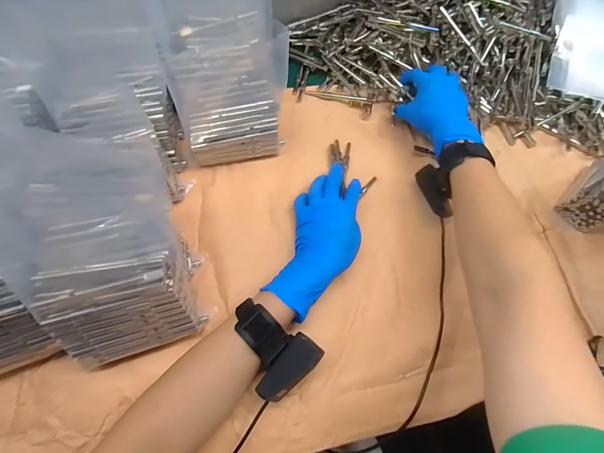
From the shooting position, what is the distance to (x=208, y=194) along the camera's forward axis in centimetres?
44.0

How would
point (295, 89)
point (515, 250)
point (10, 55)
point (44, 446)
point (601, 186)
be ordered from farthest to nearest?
point (295, 89) > point (601, 186) > point (10, 55) > point (44, 446) > point (515, 250)

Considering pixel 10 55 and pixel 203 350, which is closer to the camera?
pixel 203 350

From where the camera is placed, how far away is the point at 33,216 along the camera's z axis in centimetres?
31.7

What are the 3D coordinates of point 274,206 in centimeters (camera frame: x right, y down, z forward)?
(-3.7, -2.8, 43.9)

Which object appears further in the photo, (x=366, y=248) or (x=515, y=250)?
(x=366, y=248)

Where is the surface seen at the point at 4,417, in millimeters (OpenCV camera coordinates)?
(-296, 190, 328)

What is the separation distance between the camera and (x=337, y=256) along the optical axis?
1.236 ft

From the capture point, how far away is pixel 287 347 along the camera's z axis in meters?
0.327

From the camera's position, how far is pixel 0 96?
0.330 meters

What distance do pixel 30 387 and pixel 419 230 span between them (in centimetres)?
47.8

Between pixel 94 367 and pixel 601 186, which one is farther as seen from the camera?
pixel 601 186

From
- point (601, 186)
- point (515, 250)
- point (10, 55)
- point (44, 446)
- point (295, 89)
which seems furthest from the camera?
point (295, 89)

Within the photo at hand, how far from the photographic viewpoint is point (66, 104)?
0.363m

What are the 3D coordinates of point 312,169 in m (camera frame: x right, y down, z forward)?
(0.015, -0.083, 0.464)

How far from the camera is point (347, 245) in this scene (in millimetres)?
390

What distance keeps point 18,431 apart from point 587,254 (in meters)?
0.685

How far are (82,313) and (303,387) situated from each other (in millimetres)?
228

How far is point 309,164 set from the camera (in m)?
0.467

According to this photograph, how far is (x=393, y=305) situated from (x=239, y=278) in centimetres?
19.1

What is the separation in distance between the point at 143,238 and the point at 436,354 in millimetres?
331

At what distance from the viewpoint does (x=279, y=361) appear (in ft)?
1.068

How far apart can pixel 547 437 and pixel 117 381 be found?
370mm
